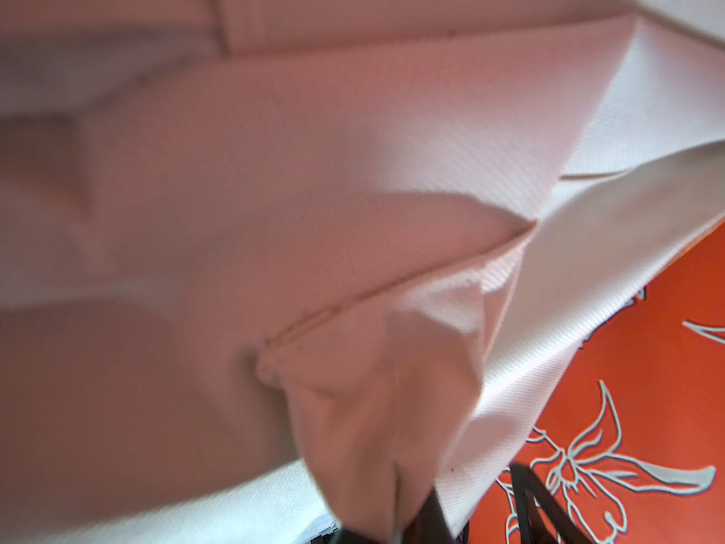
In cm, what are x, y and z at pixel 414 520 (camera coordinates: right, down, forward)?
(1.1, 4.8, 6.3)

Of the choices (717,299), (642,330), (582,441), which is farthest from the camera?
(582,441)

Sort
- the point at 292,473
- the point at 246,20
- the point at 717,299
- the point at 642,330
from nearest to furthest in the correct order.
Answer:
the point at 246,20
the point at 292,473
the point at 717,299
the point at 642,330

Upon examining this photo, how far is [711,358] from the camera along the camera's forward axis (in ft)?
1.395

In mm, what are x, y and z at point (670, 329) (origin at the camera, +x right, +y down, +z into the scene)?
(516, 90, 464)

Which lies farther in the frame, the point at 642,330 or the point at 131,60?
the point at 642,330

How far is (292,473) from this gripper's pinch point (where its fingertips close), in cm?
3.0

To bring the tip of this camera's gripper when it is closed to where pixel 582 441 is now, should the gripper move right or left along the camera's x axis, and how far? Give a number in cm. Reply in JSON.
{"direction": "right", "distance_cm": 40.9}

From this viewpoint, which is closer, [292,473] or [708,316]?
[292,473]

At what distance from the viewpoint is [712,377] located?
0.423 m

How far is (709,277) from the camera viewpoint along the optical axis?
431mm

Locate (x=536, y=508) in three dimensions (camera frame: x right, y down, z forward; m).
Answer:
(0.112, 0.141, 0.188)

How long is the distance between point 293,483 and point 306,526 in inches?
0.73

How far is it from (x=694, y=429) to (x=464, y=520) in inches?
24.50

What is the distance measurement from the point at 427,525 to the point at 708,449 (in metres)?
0.659

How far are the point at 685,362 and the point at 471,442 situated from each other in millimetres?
624

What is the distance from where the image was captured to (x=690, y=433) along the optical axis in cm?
43.7

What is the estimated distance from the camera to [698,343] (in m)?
0.437

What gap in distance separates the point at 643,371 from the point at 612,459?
15.8 cm

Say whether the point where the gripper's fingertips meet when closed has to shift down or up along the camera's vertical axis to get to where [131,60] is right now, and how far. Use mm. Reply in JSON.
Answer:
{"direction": "up", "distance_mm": 78}

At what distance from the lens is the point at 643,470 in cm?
47.8

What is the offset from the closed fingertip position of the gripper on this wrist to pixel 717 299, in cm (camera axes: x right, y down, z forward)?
(54.4, -0.7, 32.7)

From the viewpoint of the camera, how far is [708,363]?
0.427m

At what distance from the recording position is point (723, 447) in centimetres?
41.0

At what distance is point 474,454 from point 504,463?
0.127 feet

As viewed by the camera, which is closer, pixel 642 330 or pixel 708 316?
pixel 708 316

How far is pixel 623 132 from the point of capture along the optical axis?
0.266 feet
